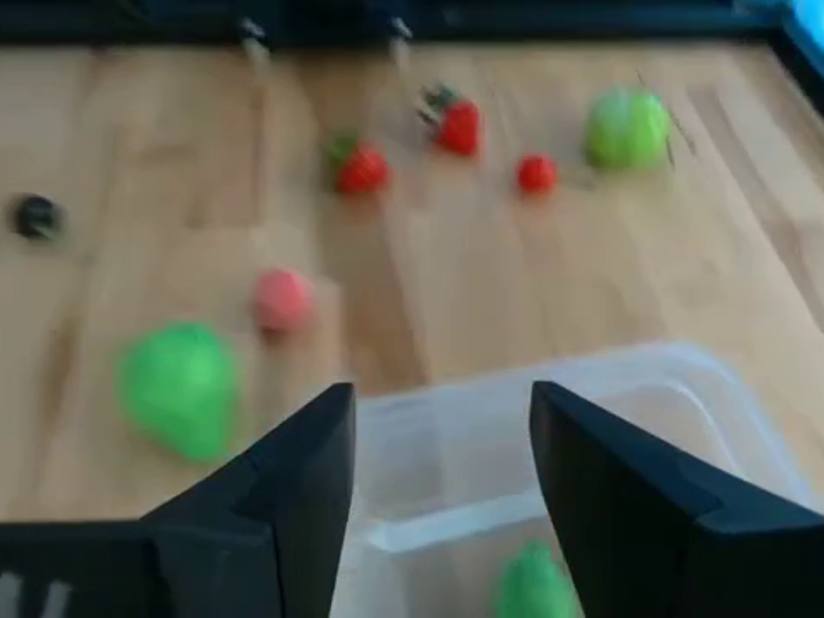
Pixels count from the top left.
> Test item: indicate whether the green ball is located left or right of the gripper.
Left
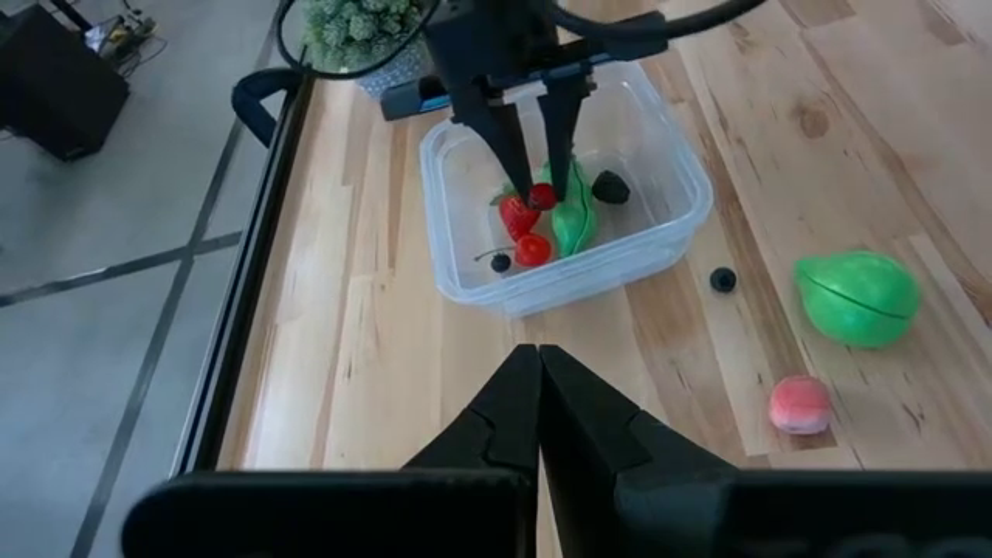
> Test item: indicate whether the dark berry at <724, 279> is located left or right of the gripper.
Right
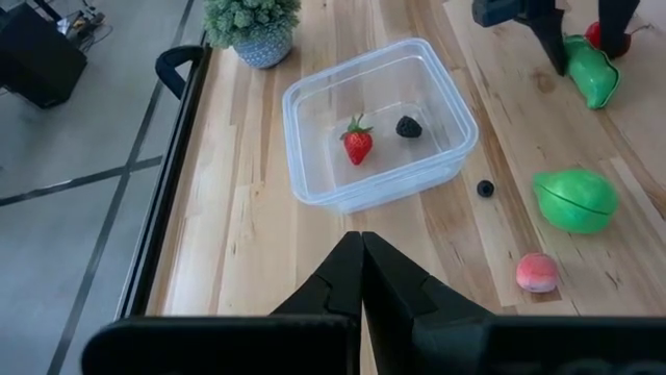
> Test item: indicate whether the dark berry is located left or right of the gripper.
Right
